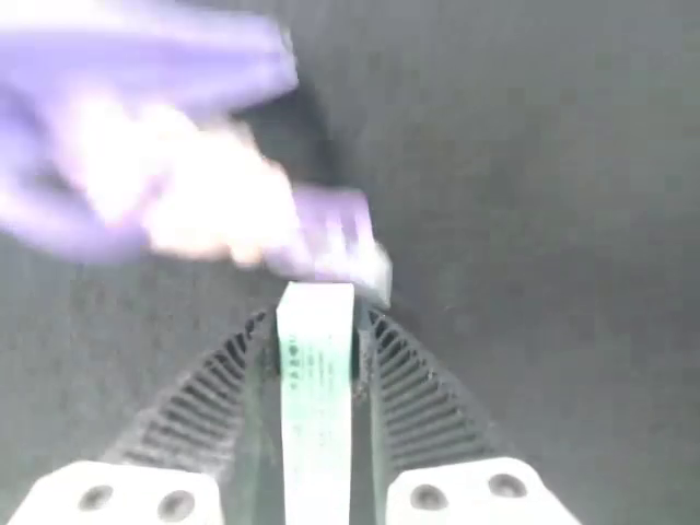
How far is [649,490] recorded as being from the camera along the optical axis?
22.1 centimetres

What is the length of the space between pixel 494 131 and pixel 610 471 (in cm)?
16.2

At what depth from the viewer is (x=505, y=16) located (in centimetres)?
22.2

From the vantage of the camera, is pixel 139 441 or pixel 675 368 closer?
pixel 139 441

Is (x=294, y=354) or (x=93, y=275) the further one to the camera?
(x=93, y=275)

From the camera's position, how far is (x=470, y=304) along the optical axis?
0.230 metres

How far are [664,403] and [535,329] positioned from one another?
0.064 metres

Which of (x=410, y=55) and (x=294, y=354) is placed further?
(x=410, y=55)

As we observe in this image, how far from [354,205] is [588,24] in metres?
0.130

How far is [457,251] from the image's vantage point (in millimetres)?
229

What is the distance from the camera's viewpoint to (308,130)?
0.234 metres

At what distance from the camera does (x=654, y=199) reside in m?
0.218

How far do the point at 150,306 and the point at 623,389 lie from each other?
22.6 cm

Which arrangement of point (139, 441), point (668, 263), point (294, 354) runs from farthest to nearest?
point (668, 263) > point (294, 354) > point (139, 441)

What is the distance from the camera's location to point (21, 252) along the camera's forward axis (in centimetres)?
25.5

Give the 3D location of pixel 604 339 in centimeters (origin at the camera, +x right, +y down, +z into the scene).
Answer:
(11.7, 3.6, 22.3)

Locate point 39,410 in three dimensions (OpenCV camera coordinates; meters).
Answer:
(-0.157, 0.079, 0.256)

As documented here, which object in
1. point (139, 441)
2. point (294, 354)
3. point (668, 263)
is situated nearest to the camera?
point (139, 441)

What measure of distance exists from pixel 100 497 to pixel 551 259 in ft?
0.658

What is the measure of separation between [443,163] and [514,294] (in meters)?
0.068

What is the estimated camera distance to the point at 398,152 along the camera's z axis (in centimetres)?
23.0

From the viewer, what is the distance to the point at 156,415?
0.094 metres

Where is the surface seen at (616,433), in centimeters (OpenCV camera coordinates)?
(12.3, 7.9, 22.3)
